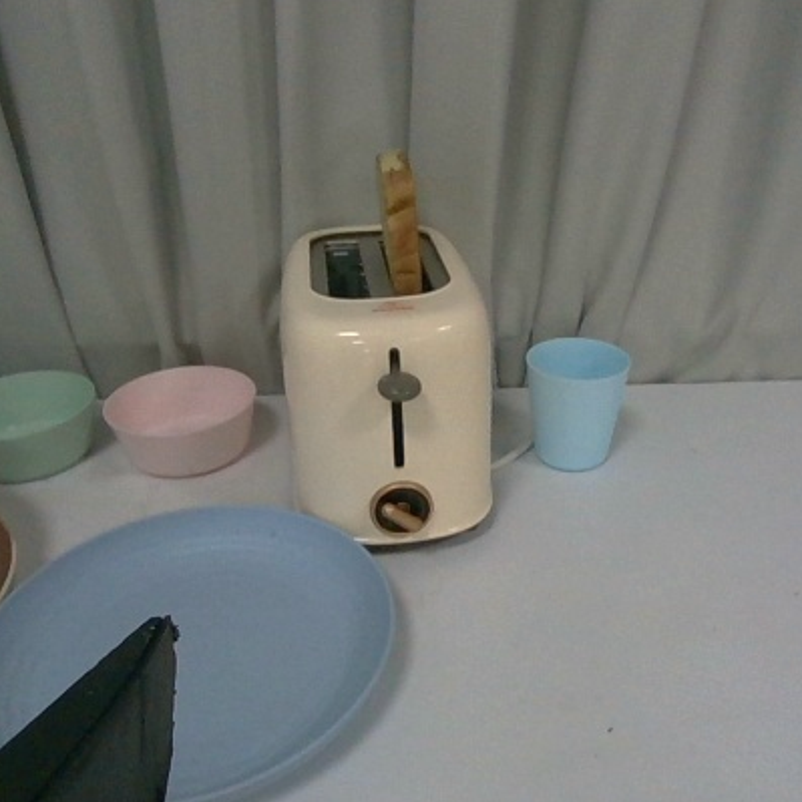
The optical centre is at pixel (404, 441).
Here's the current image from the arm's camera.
x, y, z in meters of the cream two-slot toaster relative to the camera (x forward, y left, z up)?
=> (0.462, 0.009, 0.040)
